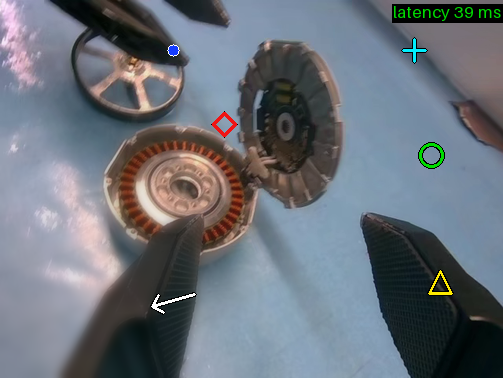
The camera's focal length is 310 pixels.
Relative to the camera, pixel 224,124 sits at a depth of 28.5 centimetres.
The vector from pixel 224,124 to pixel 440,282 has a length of 24.1 centimetres.
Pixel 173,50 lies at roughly 21.8 centimetres from the camera.
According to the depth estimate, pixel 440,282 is 6.6 centimetres from the camera.
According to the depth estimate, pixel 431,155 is 36.6 centimetres from the camera.
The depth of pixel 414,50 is 51.8 centimetres.
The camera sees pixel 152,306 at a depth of 6.3 centimetres.
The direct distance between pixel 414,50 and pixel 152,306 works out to 60.3 centimetres.
